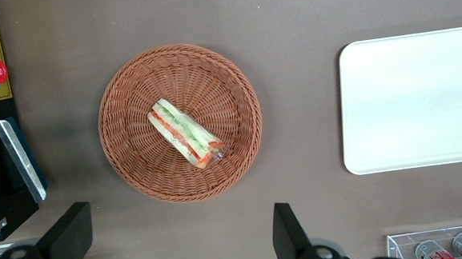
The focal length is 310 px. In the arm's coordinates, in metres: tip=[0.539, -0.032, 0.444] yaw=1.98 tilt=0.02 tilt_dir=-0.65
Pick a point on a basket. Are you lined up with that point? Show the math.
Basket: pixel (188, 75)
Going straight down, the gripper lands at: (203, 96)
Gap right in the image ≈ -0.028 m
Gap up in the image ≈ 0.039 m
Image right, in the arm's axes = (cos(yaw), sin(yaw)) = (cos(1.98), sin(1.98)) = (-0.398, 0.917)
Image up, in the arm's axes = (-sin(yaw), cos(yaw)) = (-0.917, -0.398)
Move = gap right * image right + gap up * image up = -0.028 * (-0.398, 0.917) + 0.039 * (-0.917, -0.398) = (-0.025, -0.041) m
New position = tip + move = (0.539, -0.032) + (-0.025, -0.041) = (0.514, -0.073) m
Distance to move = sqrt((-0.025)^2 + (-0.041)^2) = 0.048 m
Lined up (within 0.02 m)? 0.048 >= 0.02, so no
